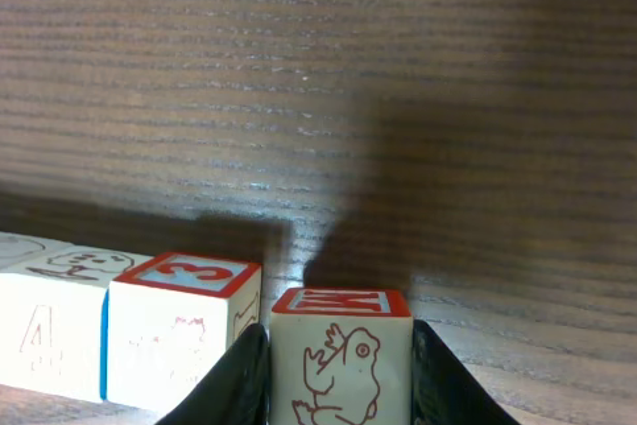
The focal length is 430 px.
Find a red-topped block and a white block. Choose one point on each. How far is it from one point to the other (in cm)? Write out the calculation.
Red-topped block: at (183, 301), depth ~ 9.7 cm
White block: at (339, 327), depth ~ 8.3 cm
Difference in the image plane ~ 3.5 cm
Depth difference = 9.7 - 8.3 = 1.4 cm
Distance = sqrt(difference in the image plane**2 + depth difference**2) = sqrt(3.5**2 + 1.4**2) = 3.8 cm
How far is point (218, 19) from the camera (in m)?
0.12
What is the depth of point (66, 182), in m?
0.13
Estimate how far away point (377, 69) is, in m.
0.11
